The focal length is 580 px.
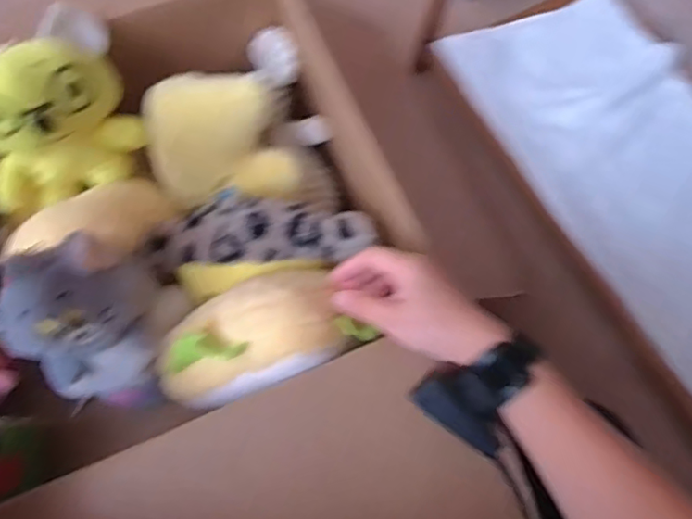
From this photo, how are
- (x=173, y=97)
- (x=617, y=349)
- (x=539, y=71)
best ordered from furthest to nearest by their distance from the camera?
(x=539, y=71)
(x=617, y=349)
(x=173, y=97)

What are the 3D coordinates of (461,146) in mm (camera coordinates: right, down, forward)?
(149, -145, 747)

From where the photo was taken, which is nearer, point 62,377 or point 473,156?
point 62,377

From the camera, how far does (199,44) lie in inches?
25.08

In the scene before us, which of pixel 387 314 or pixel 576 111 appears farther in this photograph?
pixel 576 111

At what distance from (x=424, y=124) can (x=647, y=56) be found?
0.350m

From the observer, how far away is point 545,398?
1.398ft

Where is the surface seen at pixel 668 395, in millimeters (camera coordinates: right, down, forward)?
(363, 153, 652)

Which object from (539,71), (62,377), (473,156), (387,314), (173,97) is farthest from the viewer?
(539,71)

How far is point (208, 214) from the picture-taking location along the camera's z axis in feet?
1.848

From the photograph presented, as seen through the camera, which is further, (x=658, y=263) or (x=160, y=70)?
(x=658, y=263)

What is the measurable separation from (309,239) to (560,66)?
50.8cm

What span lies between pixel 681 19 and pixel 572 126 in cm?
21.7

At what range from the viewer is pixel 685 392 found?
2.113ft

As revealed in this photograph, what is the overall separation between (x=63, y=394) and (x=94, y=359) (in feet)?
0.173

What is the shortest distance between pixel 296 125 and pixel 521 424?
42.3 cm

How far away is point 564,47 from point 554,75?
0.170 ft

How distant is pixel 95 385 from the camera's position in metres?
0.568

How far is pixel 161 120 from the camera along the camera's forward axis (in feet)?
2.005

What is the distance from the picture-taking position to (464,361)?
0.406m

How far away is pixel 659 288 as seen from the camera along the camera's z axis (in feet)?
2.326

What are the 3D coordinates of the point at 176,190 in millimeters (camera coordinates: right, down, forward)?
(-185, -75, 637)

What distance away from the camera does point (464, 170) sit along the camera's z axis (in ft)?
2.373
